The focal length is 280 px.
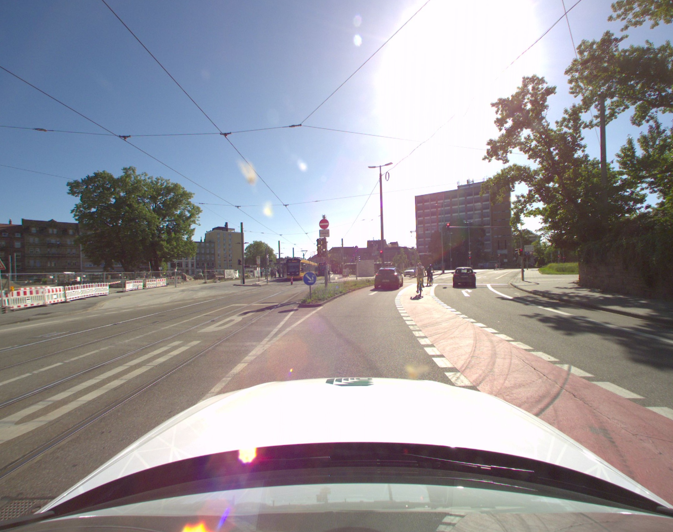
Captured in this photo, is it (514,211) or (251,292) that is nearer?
(251,292)

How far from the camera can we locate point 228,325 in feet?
26.5

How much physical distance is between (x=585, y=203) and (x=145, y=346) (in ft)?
76.9

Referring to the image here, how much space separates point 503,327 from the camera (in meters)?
7.12

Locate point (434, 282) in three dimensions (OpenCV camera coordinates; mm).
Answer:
(9292, 1571, 26526)

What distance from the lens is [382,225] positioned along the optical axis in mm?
29717

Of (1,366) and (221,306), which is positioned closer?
(1,366)

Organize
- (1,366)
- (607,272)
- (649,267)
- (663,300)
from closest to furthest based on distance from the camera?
(1,366) < (663,300) < (649,267) < (607,272)

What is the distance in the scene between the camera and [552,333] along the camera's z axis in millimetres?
6480

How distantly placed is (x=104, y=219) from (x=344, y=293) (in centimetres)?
5012

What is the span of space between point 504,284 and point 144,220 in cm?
5671

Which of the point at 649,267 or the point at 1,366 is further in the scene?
the point at 649,267

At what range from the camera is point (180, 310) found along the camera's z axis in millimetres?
12091

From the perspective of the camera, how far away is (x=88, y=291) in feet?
74.9

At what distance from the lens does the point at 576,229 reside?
59.9 feet

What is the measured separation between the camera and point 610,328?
6.96 m

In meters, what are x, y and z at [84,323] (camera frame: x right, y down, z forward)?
(-8.25, 1.88, 9.56)

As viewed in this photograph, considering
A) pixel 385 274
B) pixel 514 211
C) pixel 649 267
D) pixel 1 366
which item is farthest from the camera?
pixel 514 211

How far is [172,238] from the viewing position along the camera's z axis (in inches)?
2184

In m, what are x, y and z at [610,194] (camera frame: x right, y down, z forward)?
(19.92, -5.15, 20.11)

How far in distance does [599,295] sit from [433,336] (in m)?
11.6

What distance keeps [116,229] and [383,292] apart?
165ft

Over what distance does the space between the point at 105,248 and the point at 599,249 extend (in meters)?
63.1
